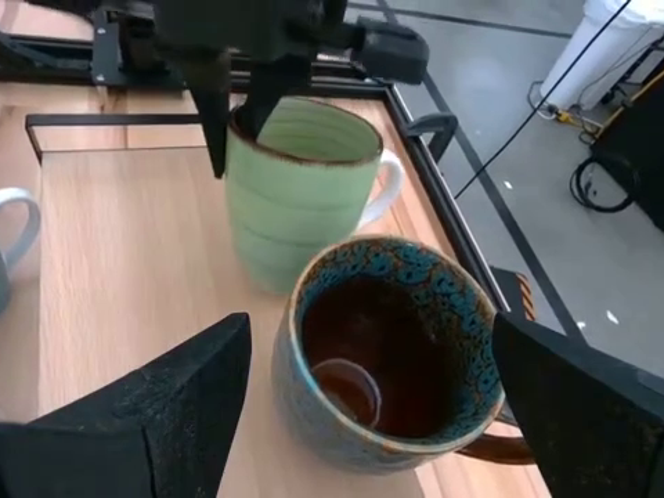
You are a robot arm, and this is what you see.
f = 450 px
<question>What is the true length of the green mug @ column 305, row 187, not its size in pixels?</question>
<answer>125mm</answer>
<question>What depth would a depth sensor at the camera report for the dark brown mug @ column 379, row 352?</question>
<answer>271mm</answer>
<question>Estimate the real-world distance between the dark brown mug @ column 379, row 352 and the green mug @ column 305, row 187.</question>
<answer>108mm</answer>
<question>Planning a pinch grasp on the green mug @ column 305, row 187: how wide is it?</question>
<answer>81mm</answer>
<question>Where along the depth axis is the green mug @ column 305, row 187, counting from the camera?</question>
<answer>243mm</answer>
